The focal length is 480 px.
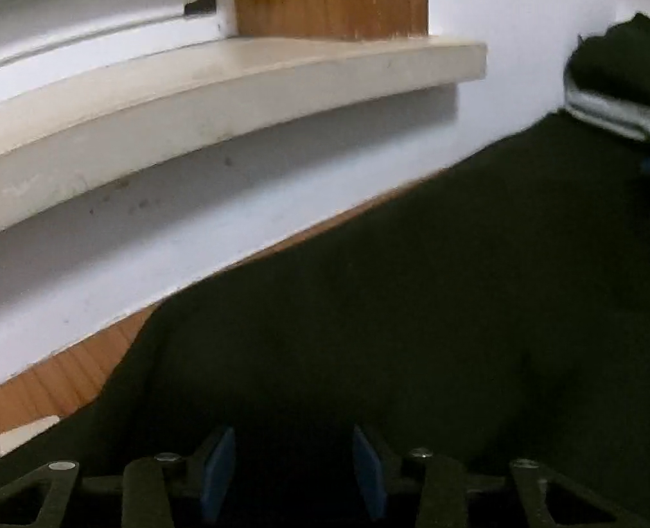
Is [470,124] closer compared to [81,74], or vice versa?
[81,74]

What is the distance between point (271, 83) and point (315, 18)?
9.8cm

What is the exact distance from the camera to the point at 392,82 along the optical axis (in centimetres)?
24.7

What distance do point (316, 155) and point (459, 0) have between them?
180mm

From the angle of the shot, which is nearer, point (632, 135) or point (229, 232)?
point (229, 232)

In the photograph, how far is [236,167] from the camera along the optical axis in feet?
0.806

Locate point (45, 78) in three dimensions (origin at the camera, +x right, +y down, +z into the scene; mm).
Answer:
(-156, -111, 228)

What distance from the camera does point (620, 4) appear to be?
60.4cm

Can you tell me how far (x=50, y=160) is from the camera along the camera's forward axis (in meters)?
0.139

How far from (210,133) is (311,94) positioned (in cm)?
5.5

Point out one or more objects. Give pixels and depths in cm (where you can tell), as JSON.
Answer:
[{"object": "beige window sill", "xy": [131, 125]}, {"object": "wooden table", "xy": [41, 388], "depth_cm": 18.5}, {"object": "black garment", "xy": [446, 318]}]

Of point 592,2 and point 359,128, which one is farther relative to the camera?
point 592,2

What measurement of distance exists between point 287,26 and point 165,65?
0.310 feet

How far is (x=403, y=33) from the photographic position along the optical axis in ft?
0.890

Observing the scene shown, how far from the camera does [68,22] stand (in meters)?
0.227

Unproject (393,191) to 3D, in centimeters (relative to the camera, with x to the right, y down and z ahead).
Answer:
(5.0, -5.3, 34.8)

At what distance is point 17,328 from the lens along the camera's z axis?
0.612 ft

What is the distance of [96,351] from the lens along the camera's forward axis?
20.7 cm
